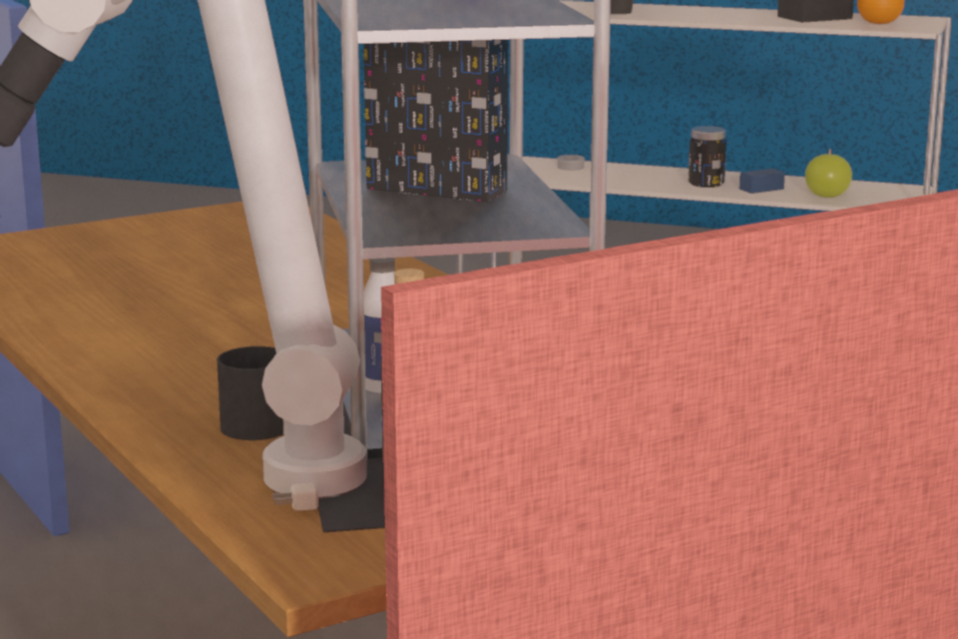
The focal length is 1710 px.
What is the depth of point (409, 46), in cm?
194.5
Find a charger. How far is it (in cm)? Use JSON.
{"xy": [299, 497], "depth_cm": 170.9}
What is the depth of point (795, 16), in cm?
302.1
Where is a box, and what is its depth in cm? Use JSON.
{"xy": [437, 118], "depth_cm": 195.6}
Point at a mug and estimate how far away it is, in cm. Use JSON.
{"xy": [245, 394], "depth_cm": 188.5}
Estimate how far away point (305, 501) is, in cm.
171.2
